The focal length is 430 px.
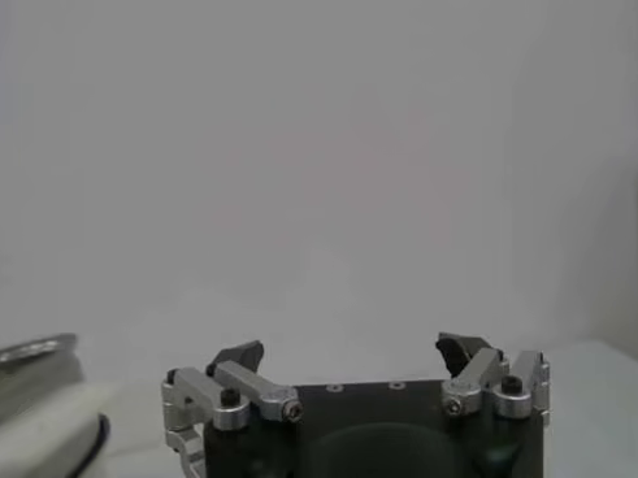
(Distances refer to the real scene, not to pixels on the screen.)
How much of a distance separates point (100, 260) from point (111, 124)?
0.192 m

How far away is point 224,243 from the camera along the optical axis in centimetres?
59.8

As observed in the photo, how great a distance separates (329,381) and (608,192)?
44.6 centimetres

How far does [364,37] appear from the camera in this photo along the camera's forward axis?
1.778 feet

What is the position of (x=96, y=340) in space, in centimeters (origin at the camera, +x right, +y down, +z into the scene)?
(-32.4, 14.9, 62.5)

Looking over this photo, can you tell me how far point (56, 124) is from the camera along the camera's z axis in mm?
608

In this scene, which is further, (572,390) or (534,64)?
(534,64)

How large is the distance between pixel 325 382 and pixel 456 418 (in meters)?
0.493

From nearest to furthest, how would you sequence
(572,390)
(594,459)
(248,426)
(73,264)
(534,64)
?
(248,426), (594,459), (572,390), (534,64), (73,264)

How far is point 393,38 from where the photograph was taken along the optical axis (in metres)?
0.537

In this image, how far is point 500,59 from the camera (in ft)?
1.721

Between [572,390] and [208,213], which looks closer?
[572,390]

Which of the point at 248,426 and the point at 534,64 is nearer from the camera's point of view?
the point at 248,426

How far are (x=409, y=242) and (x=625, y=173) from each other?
281 millimetres

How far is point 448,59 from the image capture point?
53.2 cm

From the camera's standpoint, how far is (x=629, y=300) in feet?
1.788

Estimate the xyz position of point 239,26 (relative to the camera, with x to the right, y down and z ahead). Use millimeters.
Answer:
(-103, -276, 562)

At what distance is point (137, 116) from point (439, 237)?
0.444m

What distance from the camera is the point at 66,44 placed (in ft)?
1.988

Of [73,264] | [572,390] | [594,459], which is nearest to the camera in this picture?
[594,459]

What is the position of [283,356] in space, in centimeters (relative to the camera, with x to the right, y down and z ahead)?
(-5.0, 16.8, 61.0)

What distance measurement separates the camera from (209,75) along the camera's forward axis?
58.1 centimetres

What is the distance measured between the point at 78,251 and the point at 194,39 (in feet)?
1.110
